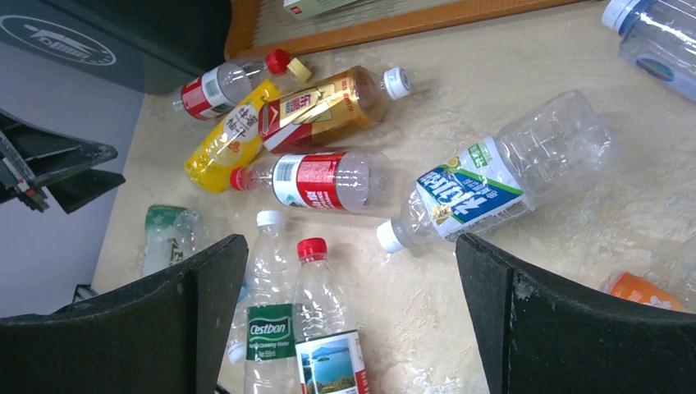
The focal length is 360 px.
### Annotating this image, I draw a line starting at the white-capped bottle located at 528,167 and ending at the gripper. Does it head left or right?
Left.

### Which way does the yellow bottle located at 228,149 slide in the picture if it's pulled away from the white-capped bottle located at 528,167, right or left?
Left.

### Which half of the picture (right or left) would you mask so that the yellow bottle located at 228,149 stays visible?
Right.

